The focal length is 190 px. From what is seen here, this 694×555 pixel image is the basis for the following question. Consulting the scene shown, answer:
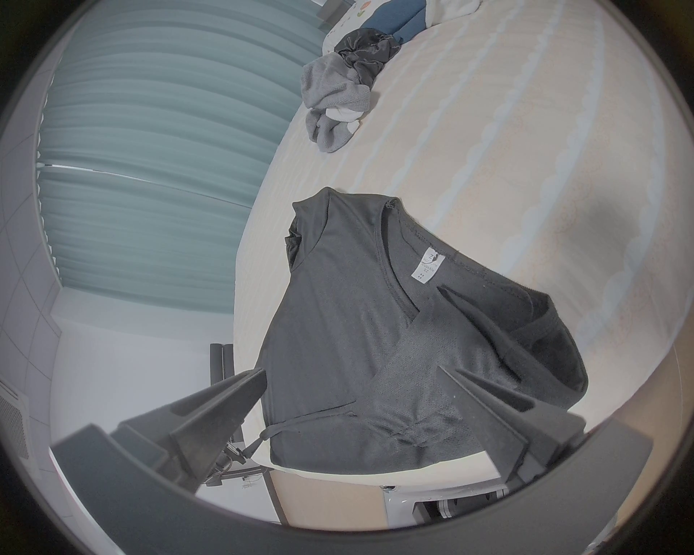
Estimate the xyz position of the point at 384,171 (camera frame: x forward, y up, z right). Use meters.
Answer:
(0.226, 0.141, 0.050)

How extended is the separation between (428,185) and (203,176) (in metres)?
1.81

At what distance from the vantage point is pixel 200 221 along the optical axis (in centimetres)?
146.2

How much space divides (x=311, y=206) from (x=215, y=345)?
2.43 meters

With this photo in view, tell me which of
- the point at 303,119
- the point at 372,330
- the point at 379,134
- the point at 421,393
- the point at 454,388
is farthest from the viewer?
the point at 303,119

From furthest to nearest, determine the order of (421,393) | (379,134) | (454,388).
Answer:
(379,134) > (421,393) > (454,388)

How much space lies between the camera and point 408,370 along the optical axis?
0.15 m

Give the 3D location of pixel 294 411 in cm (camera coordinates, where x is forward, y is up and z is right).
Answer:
(31.9, -26.8, -10.5)

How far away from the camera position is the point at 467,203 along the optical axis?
141 millimetres

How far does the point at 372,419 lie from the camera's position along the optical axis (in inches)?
6.34

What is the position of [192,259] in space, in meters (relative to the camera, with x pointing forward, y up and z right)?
(1.702, 0.207, -1.706)

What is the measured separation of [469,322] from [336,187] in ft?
0.96

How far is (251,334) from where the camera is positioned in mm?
652

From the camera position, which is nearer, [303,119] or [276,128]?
[303,119]

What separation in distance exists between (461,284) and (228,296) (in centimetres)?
276.0

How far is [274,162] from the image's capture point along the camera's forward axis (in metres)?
0.98

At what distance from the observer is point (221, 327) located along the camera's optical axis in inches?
88.56

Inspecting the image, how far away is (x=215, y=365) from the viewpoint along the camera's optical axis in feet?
5.84

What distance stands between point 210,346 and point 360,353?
252.6 centimetres

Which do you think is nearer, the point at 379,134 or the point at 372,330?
the point at 372,330

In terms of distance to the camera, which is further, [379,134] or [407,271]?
[379,134]

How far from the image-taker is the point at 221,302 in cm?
233.4

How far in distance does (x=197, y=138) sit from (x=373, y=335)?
181.2 cm
